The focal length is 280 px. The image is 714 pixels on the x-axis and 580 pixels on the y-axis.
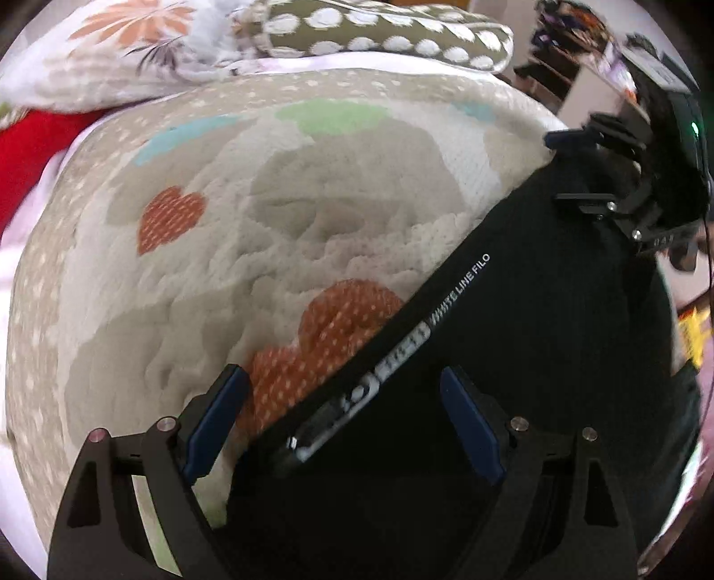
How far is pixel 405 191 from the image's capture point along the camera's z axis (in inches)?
5.93

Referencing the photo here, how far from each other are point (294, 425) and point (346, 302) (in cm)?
5.8

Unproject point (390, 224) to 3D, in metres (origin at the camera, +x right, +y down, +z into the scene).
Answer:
(0.018, -0.034, 0.141)

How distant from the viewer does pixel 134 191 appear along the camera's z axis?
13.1 centimetres

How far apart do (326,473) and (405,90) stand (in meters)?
0.320

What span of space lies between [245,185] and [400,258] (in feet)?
0.306

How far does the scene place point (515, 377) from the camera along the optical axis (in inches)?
4.27

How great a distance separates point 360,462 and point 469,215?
0.143 m

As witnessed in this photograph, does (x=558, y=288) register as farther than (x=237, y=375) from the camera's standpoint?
Yes

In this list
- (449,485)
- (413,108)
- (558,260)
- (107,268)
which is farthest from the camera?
(413,108)

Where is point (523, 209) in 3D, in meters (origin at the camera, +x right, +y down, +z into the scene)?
(0.108, -0.052, 0.150)

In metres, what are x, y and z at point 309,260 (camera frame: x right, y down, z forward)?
(-0.022, -0.014, 0.128)

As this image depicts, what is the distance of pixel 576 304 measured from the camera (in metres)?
0.124

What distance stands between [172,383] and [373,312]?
9.9 centimetres

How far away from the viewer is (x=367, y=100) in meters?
0.197

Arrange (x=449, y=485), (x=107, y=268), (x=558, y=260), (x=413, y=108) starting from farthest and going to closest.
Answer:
(x=413, y=108) > (x=558, y=260) > (x=107, y=268) > (x=449, y=485)

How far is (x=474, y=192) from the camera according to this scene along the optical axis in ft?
0.531

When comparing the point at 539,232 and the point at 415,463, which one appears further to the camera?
the point at 539,232

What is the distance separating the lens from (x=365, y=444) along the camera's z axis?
94 mm

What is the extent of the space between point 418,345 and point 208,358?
0.298 ft

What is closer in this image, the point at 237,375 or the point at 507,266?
the point at 237,375

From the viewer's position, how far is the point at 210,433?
7.0cm

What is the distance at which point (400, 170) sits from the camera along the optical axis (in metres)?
0.156
